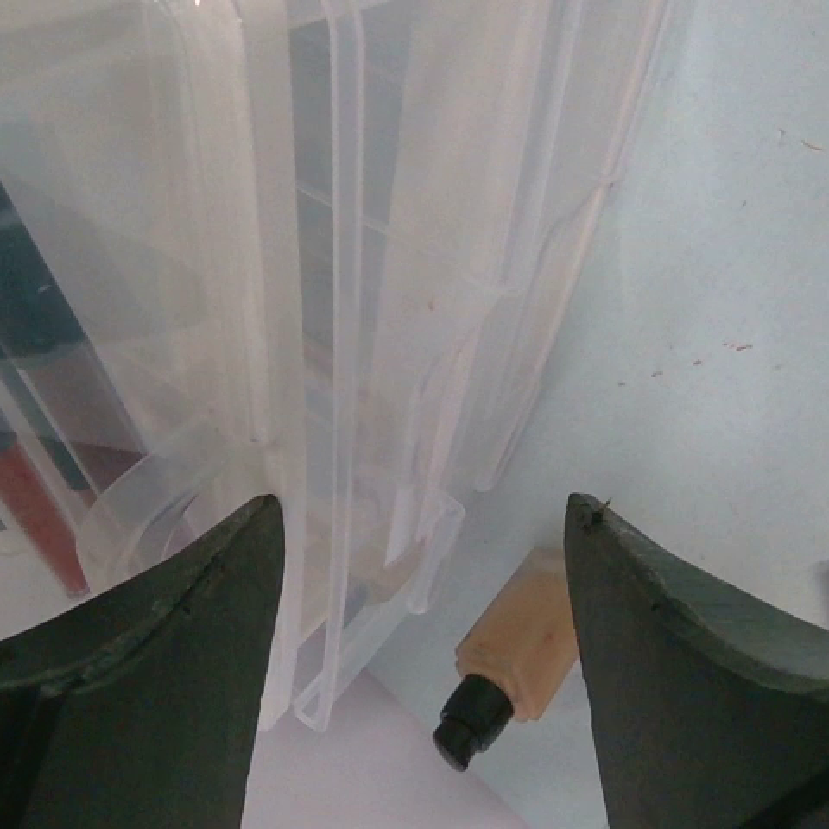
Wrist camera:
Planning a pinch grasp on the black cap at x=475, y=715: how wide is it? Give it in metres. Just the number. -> 0.022
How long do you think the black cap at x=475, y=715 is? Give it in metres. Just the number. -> 0.033
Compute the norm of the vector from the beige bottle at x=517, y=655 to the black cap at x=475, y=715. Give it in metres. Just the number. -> 0.028
